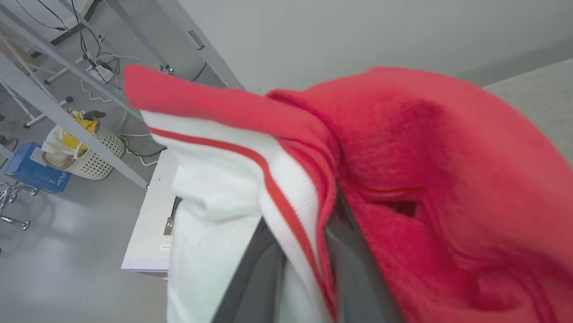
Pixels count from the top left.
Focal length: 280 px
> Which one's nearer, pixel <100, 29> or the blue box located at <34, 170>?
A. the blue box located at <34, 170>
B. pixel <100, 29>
A
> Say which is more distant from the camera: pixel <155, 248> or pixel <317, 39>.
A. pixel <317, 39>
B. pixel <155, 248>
B
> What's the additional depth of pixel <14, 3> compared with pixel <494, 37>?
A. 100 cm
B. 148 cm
B
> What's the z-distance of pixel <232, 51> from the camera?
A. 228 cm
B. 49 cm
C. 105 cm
B
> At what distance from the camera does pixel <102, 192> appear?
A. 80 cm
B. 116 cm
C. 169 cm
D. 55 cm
B
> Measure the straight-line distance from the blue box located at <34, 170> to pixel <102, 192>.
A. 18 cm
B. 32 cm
B
